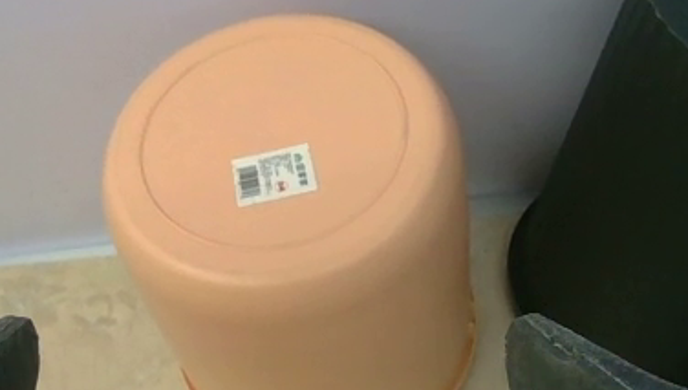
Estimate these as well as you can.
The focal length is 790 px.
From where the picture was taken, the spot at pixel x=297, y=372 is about 0.446 m away.
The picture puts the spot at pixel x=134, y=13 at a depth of 0.517 m.
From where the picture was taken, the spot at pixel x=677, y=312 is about 0.486 m away.
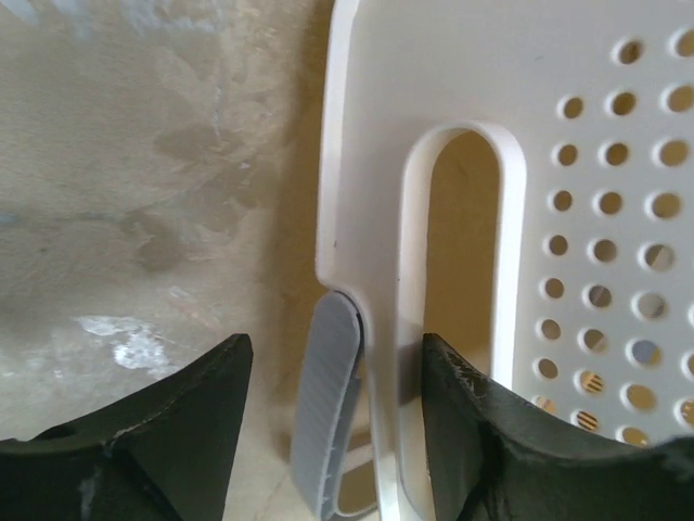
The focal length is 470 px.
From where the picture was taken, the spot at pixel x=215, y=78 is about 0.151 m away.
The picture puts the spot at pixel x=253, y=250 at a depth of 0.181 m.
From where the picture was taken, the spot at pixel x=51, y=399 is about 0.150 m away.
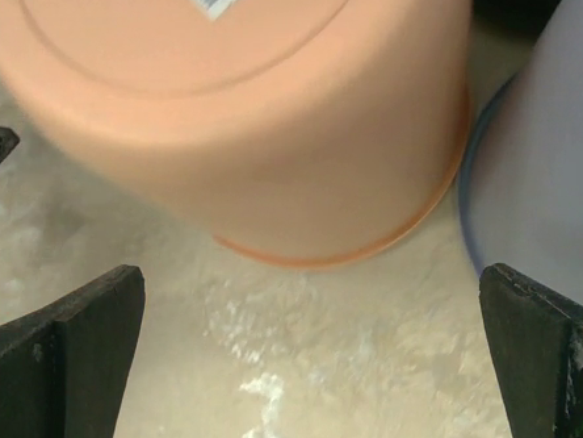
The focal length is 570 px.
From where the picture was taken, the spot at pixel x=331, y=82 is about 0.187 m away.
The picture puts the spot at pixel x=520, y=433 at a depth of 0.121 m.
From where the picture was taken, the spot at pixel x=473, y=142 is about 0.404 m away.
